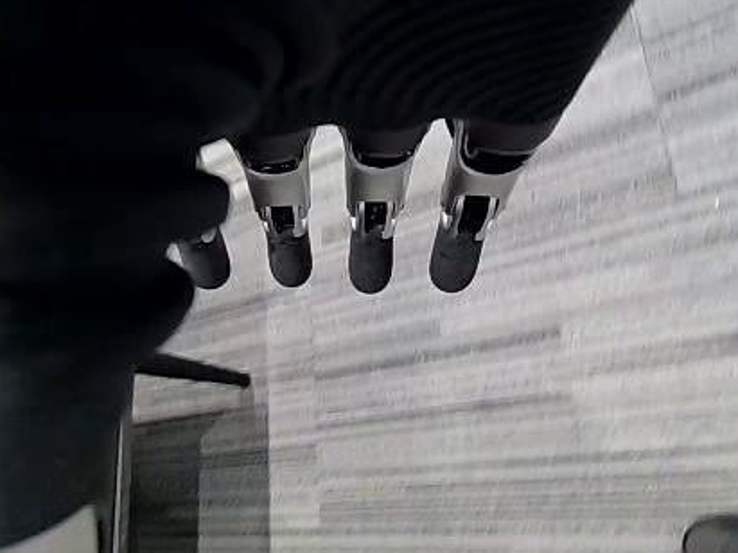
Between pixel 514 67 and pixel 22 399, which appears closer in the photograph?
pixel 22 399

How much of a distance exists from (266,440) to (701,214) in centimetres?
59.9

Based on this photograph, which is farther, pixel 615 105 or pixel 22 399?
pixel 615 105

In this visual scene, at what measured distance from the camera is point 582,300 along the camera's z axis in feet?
2.054

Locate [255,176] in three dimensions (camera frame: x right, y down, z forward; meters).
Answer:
(-0.031, -0.026, 0.155)

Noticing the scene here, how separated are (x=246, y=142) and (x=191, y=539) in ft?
2.874

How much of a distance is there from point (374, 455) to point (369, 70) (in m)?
0.673

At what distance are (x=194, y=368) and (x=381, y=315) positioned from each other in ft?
0.873

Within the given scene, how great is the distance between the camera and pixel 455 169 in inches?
5.67

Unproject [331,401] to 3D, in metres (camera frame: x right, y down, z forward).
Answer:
(-0.052, 0.172, 0.761)

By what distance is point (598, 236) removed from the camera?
636mm

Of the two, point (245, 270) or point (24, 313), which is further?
point (245, 270)

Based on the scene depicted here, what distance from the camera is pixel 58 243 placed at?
0.173 ft

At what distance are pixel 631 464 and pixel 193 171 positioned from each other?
0.599 meters

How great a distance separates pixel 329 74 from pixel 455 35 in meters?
0.017

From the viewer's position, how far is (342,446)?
0.734 meters

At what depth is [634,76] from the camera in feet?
2.180

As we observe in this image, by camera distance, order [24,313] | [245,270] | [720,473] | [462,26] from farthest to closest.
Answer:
[245,270] > [720,473] > [462,26] > [24,313]

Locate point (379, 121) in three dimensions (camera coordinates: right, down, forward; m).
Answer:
(0.001, -0.025, 0.097)

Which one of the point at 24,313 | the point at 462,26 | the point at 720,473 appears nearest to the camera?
the point at 24,313

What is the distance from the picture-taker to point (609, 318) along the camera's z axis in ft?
1.990

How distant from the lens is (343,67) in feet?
0.268

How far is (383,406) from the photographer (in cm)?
71.7
